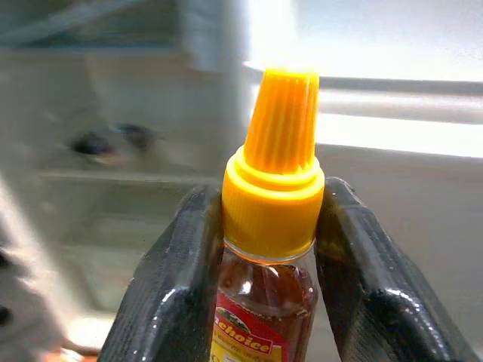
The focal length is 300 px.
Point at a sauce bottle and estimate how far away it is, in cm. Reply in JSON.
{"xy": [272, 191], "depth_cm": 7.2}
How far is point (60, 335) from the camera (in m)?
0.692
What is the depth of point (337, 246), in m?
0.073
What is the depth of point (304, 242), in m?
0.083
